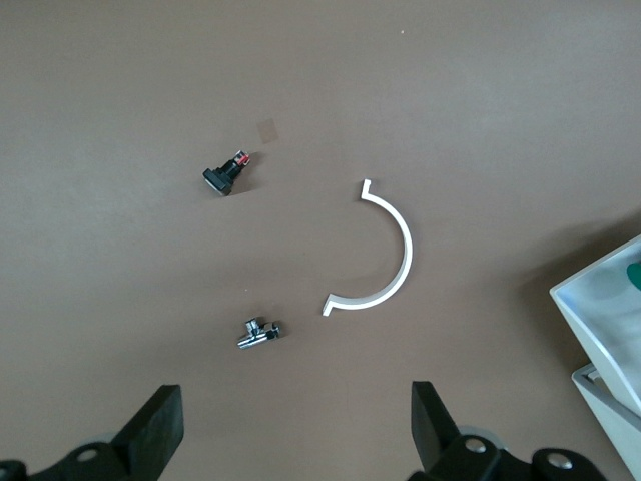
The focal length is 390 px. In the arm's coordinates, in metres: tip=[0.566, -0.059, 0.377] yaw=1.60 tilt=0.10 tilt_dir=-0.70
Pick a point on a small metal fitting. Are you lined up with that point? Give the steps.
Small metal fitting: pixel (258, 333)
Spot straight below the gripper: (334, 244)
Error right in the image ≈ -0.110 m
Error up in the image ≈ -0.124 m
Image right, in the arm's axes = (cos(yaw), sin(yaw)) = (cos(1.60), sin(1.60)) = (-0.029, 1.000)
Image up, in the arm's axes = (-sin(yaw), cos(yaw)) = (-1.000, -0.029)
Move = error right × image right + error up × image up = -0.110 × (-0.029, 1.000) + (-0.124) × (-1.000, -0.029) = (0.127, -0.106) m
Goal = tip + move = (0.566, -0.059) + (0.127, -0.106) = (0.693, -0.165) m
Length of the move = √(0.127² + (-0.106)²) = 0.165 m
Lined up (within 0.02 m)? 0.165 ≥ 0.02, so no
